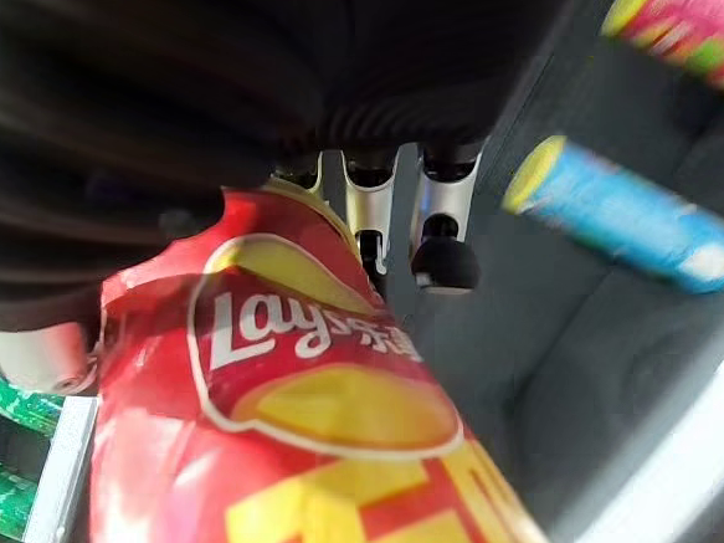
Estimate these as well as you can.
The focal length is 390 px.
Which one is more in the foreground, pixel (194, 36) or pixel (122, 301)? Pixel (194, 36).
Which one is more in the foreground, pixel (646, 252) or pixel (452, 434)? Pixel (452, 434).
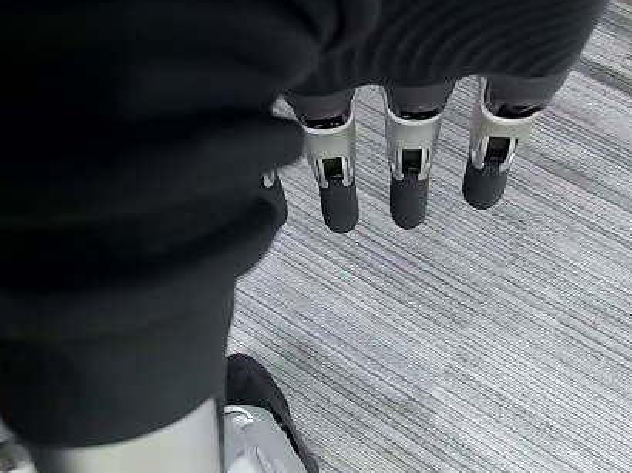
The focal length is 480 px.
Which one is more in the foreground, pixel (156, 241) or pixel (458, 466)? Pixel (156, 241).
